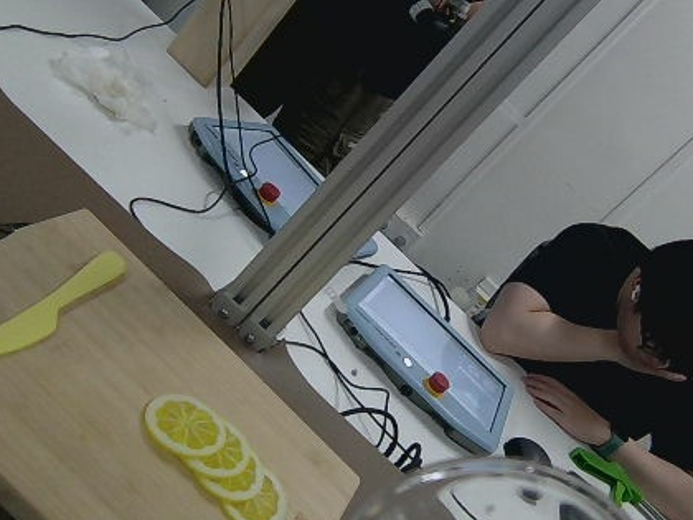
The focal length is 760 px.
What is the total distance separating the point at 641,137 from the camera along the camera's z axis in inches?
92.80

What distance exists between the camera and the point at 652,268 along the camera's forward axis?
1139mm

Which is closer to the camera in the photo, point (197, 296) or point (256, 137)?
point (197, 296)

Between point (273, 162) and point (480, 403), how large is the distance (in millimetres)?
490

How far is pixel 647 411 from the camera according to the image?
53.22 inches

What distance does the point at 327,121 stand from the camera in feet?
5.477

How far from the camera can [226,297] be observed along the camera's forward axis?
69.2cm

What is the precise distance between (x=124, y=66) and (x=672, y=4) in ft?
5.829

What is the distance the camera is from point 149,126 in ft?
3.585

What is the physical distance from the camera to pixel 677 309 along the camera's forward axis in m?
1.094

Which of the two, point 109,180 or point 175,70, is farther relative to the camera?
point 175,70

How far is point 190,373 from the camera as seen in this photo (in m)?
0.603

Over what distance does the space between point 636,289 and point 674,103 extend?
53.12 inches

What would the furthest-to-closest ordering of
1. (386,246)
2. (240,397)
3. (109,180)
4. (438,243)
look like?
(438,243) → (386,246) → (109,180) → (240,397)

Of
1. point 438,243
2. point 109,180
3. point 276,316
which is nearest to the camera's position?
point 276,316

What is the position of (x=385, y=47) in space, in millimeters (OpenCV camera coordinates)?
(81, -444, 1585)

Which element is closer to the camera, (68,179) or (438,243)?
(68,179)

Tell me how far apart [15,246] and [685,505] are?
1.195 metres

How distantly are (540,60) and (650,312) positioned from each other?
685mm

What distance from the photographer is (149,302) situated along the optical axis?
0.631 meters

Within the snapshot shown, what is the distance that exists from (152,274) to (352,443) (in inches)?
9.12

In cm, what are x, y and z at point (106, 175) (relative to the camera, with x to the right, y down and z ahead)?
(-28.7, -10.2, 95.0)

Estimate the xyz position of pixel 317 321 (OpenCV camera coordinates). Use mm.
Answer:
(-38, 82, 1030)
